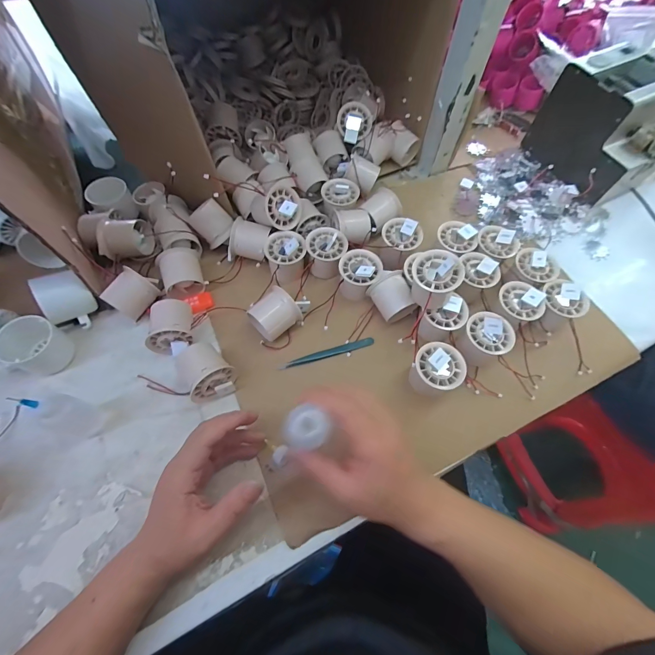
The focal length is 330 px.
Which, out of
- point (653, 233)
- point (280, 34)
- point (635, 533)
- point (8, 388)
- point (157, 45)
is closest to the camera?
point (157, 45)

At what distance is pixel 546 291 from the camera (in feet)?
1.406

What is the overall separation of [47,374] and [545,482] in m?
1.121

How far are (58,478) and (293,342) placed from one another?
29.4 centimetres

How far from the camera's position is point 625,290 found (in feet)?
1.639

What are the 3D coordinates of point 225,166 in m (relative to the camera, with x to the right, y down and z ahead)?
(-0.151, -0.238, 0.483)

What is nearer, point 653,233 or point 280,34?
point 653,233

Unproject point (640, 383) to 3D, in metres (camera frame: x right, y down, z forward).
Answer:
(0.541, 0.096, 0.565)

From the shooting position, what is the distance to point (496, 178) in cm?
56.9

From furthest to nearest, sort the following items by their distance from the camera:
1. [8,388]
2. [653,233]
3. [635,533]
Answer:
1. [635,533]
2. [653,233]
3. [8,388]

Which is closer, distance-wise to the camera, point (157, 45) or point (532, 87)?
point (157, 45)

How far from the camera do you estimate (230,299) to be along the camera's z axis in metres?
0.480

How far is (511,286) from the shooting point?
427 millimetres

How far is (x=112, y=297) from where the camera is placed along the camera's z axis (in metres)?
0.407

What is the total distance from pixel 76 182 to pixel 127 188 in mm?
83

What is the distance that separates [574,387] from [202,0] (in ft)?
2.782

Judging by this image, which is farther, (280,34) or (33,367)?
(280,34)

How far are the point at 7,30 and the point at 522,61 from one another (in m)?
0.863

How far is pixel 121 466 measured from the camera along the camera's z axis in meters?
0.355

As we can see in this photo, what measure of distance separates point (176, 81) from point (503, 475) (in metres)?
1.249

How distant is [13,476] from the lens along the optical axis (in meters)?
0.352

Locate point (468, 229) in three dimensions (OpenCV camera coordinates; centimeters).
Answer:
(19.7, -13.7, 45.6)

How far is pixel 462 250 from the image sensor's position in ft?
1.484
